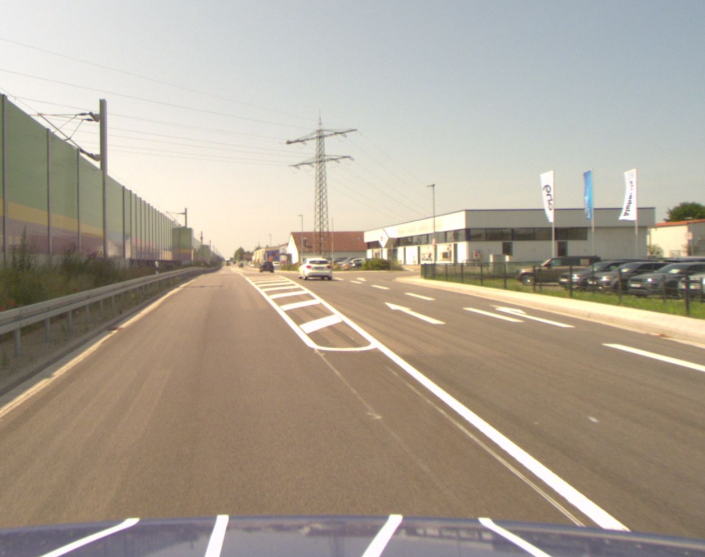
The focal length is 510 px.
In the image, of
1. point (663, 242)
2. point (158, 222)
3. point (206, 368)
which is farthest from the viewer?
point (663, 242)

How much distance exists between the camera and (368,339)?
10914mm

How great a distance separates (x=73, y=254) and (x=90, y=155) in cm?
1111

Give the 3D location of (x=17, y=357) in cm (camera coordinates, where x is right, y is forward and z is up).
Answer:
(-512, 688, -125)

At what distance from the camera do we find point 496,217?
212ft

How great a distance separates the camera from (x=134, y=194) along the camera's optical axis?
31757mm

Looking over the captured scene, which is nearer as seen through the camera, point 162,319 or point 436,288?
point 162,319

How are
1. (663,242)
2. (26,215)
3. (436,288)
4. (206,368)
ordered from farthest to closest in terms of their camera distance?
(663,242), (436,288), (26,215), (206,368)

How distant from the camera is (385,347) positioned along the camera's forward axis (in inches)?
397

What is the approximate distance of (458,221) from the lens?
65.8 m

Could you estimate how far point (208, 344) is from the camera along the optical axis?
360 inches

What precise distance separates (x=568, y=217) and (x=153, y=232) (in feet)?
158

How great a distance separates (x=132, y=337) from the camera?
975 cm

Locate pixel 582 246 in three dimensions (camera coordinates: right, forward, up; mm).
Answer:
(25056, 67723, 3819)

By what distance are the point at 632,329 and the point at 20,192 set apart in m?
16.5

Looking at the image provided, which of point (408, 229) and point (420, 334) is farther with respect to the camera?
point (408, 229)

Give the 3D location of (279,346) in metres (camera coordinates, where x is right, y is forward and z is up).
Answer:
(-1.50, 9.90, -1.31)

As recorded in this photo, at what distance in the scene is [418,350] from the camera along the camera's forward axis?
9.95m

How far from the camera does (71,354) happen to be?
780 centimetres

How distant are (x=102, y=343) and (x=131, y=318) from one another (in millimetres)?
3880

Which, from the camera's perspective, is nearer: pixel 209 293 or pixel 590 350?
pixel 590 350

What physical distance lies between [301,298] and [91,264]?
8.34m

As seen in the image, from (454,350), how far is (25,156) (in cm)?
1359
